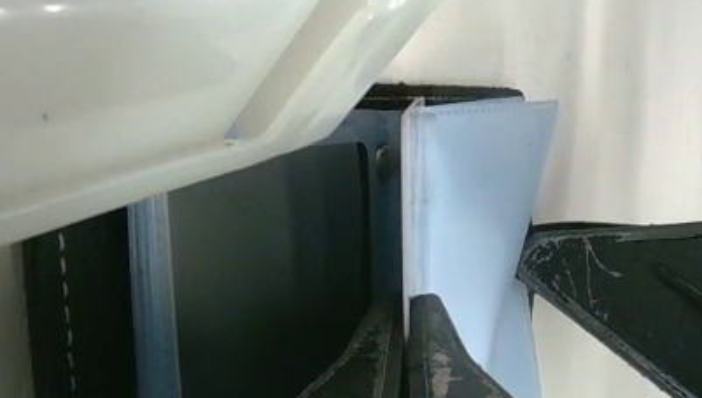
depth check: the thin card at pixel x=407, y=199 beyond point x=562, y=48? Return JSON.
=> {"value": false}
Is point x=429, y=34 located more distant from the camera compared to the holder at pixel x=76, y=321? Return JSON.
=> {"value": true}
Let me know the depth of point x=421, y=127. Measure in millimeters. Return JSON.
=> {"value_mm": 163}
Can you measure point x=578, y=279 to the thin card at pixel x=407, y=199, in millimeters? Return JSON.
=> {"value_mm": 62}
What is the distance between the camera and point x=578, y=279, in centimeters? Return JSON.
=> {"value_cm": 19.2}
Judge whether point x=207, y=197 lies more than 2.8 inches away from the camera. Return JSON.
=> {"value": true}
